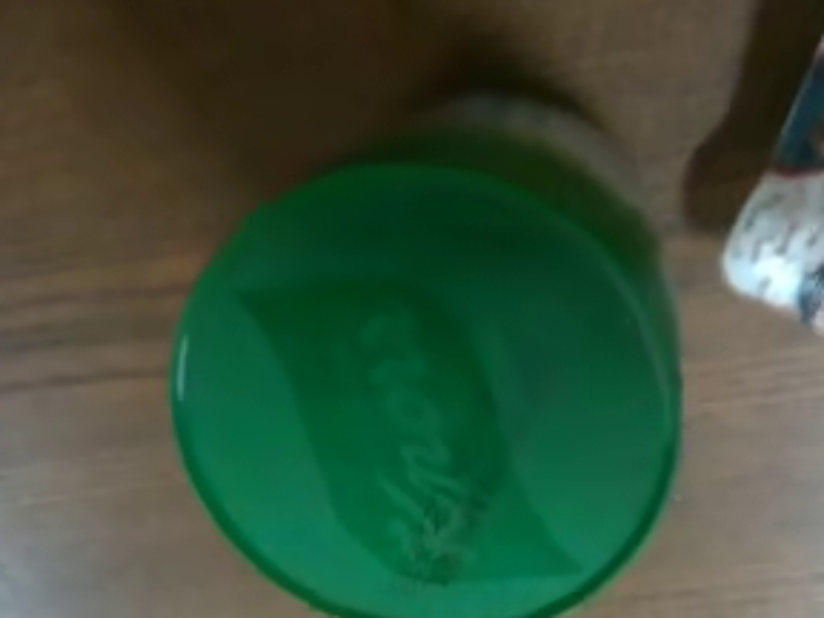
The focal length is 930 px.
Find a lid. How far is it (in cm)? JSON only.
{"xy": [424, 396], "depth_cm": 11.5}
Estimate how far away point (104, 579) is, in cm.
24.6
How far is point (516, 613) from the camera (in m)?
0.125
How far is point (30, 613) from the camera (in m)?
0.255
